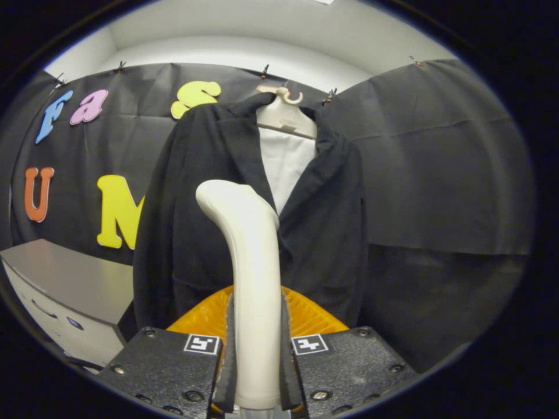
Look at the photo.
(1) Give a pixel on a dark jacket, and its distance along the optical axis in inches.
Solution: (208,225), 9.7 inches
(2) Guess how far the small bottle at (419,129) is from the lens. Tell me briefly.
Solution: I can't see the small bottle here.
